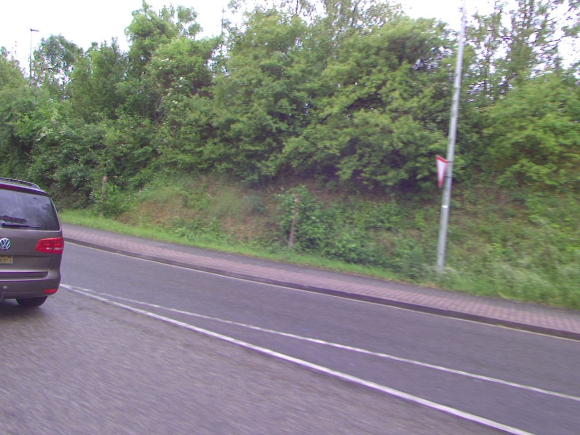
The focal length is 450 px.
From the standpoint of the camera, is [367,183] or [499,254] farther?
[367,183]

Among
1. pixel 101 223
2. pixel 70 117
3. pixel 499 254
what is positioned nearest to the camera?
pixel 499 254

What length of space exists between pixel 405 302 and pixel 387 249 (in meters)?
4.56

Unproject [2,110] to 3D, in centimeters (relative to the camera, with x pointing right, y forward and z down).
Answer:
(-1341, 2247, -480)

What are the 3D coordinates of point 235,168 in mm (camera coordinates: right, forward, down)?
(-2164, 18506, -1887)

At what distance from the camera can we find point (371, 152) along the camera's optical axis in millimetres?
15513

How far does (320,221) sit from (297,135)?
378 centimetres

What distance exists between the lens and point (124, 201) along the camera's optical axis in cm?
2074

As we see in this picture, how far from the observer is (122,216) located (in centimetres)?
1983

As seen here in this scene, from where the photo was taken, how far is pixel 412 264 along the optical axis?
1239 cm

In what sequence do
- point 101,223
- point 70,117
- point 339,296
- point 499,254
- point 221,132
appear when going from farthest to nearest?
point 70,117 → point 101,223 → point 221,132 → point 499,254 → point 339,296

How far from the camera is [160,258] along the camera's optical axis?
1201 centimetres

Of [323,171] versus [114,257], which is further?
[323,171]

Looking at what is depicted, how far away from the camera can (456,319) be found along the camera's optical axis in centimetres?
839

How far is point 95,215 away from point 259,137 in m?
8.31

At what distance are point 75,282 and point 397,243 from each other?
9.39 meters

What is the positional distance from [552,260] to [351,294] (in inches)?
230

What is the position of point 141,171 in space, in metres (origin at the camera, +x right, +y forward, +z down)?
(-6.58, 20.91, -1.97)

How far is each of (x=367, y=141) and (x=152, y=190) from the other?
10.0 m

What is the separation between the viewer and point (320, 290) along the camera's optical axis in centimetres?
976

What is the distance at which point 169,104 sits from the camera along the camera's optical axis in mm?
19528

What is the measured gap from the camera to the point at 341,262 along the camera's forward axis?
13.1 metres

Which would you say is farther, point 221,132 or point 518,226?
point 221,132
